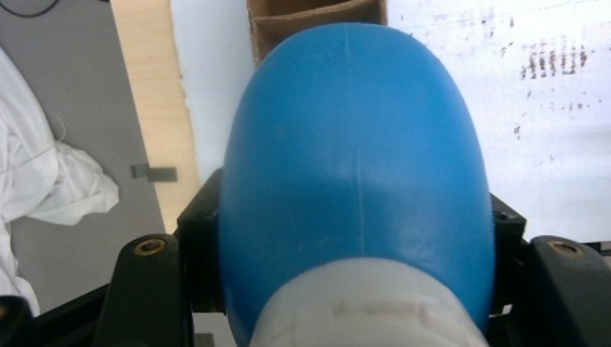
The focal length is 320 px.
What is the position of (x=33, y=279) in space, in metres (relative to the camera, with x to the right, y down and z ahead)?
(-1.059, 0.412, 1.229)

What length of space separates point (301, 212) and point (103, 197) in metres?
1.280

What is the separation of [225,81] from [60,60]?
96.4cm

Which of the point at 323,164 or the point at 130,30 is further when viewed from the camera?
the point at 130,30

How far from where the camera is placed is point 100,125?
42.28 inches

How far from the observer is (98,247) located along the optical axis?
1.184 metres

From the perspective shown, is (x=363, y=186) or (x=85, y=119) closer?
(x=363, y=186)

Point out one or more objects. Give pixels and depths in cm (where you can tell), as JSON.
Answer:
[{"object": "bottle", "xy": [353, 161], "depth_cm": 6.5}, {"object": "white cap", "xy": [367, 312]}]

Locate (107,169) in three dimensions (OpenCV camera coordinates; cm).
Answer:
(-69.1, -1.5, 111.0)

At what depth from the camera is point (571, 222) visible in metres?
0.424

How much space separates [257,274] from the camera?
0.065 metres

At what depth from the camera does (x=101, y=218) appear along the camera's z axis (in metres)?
1.155

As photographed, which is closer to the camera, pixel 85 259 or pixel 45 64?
pixel 45 64

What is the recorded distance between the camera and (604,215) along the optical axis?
1.377ft

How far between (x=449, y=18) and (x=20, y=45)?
1280 millimetres

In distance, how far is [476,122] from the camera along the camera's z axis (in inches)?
15.68

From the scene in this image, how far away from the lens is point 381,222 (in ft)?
0.202

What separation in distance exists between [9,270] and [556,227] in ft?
5.446
